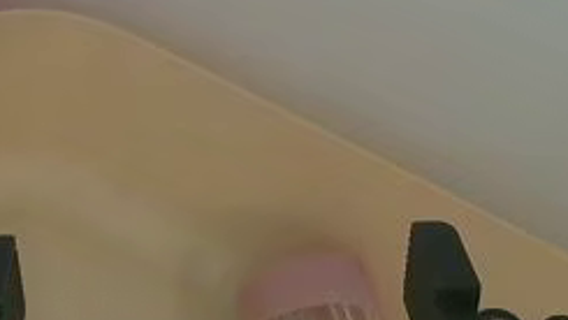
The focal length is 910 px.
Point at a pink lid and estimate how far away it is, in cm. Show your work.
Location: (309, 284)
Edge pixels: (242, 297), (368, 276)
Size in pixels = sqrt((368 - 242)^2 + (297 - 276)^2) = 128 px
Actual size: about 4.5 cm
Distance from the camera = focal length * actual size / size in pixels = 910 * 4.5 / 128 = 32.0 cm
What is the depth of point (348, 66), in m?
0.31
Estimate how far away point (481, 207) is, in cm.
32.2
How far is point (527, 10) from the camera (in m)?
0.27
